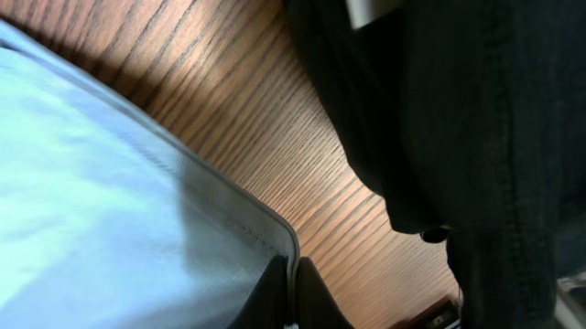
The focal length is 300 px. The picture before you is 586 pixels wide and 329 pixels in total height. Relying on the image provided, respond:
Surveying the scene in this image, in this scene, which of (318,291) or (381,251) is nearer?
(318,291)

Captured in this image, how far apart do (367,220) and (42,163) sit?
0.215m

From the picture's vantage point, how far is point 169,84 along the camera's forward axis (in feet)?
0.519

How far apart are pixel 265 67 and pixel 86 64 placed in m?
0.090

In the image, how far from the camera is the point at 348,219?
0.228m

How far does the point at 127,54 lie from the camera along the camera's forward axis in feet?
0.485

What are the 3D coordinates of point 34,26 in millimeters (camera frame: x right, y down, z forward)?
(-119, -64, 137)

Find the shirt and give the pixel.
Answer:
(111,183)

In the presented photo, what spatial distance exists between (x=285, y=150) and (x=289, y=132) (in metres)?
0.013

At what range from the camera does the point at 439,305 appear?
309mm

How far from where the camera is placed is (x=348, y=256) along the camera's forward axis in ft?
0.817

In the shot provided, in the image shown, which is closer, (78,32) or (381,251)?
(78,32)

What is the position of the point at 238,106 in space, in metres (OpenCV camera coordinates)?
(-0.030, -0.032, 0.170)

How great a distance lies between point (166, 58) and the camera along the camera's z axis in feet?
0.497

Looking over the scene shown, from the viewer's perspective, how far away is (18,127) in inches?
6.07

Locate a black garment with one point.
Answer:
(459,119)

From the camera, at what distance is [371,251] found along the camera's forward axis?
9.85 inches

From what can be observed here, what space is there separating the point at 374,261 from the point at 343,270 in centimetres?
2.7

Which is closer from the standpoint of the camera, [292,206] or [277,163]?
[277,163]
